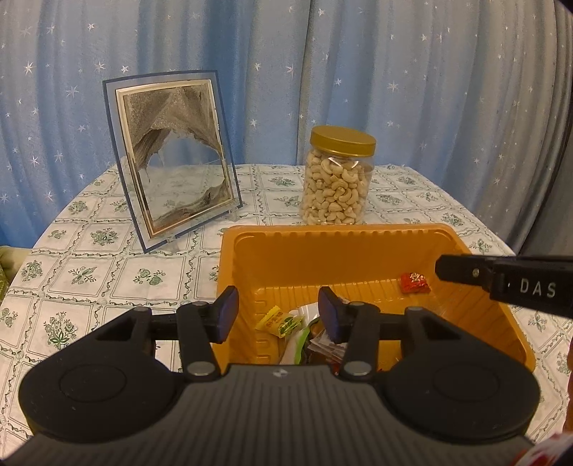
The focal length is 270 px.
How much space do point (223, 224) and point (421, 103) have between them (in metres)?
0.594

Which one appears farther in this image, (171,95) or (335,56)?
(335,56)

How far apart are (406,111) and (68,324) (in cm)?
80.3

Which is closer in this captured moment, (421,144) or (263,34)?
(263,34)

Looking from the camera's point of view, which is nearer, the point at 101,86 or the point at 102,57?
the point at 102,57

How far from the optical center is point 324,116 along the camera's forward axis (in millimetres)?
621

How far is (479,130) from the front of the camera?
2.112 ft

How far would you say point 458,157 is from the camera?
0.742 m

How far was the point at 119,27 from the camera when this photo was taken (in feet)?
1.266

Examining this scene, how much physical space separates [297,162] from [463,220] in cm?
39.6

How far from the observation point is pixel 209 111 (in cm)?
34.3

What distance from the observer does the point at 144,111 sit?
0.271m

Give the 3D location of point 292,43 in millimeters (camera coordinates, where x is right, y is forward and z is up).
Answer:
(28, 466, 387)

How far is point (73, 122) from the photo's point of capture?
1.597 feet

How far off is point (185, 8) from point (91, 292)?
0.574 m

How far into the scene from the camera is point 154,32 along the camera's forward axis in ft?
1.404

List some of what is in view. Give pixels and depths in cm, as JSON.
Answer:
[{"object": "tabletop", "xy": [107, 272], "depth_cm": 28.0}, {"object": "small red wrapped candy", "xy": [414, 282], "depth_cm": 27.8}, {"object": "yellow wrapped candy", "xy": [278, 321], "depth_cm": 23.7}]

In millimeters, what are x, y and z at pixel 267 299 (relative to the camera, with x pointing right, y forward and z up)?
(-12, 273, -76)
